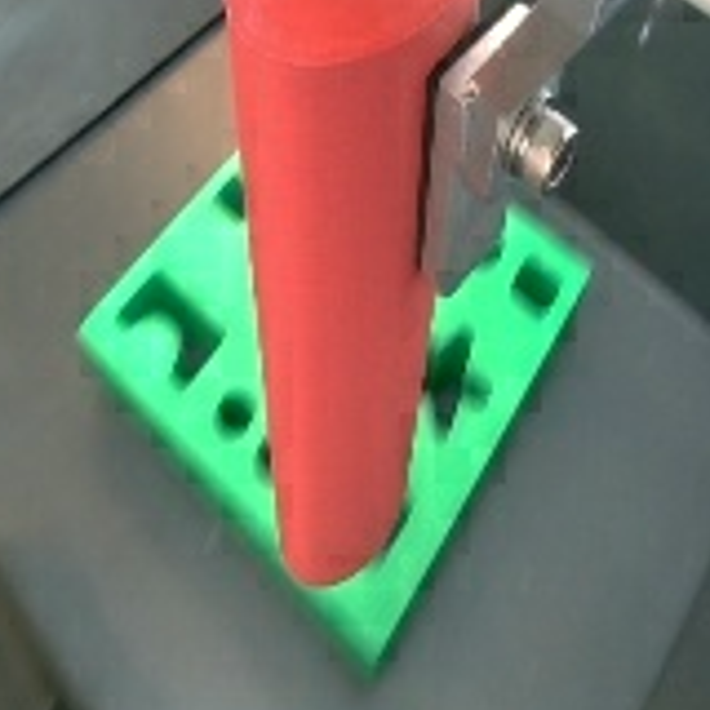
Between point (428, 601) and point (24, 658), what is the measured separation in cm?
21.7

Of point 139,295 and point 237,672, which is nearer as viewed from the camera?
point 237,672

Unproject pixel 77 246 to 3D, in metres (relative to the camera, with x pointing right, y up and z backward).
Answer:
(-0.204, 0.060, -0.503)

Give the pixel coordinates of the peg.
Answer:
(352,228)

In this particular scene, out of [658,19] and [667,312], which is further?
[667,312]

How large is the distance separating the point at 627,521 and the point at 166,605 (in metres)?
0.28

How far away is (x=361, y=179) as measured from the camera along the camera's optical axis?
12.1 centimetres

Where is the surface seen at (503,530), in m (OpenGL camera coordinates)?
(0.091, -0.080, -0.429)

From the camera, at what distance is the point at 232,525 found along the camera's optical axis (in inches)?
16.78

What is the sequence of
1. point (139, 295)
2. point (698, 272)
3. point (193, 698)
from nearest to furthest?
point (193, 698), point (139, 295), point (698, 272)

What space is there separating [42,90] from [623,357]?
45.7 centimetres

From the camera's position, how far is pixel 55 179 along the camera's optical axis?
52.6 centimetres

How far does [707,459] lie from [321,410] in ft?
1.23

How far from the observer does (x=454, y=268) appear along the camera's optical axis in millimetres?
137

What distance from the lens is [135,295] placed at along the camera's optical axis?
1.413ft

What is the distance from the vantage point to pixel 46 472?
43.6 cm

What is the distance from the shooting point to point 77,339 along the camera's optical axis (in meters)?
0.47

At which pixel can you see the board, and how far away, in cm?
(219, 361), 41.3 cm

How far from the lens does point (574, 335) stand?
48.4 cm
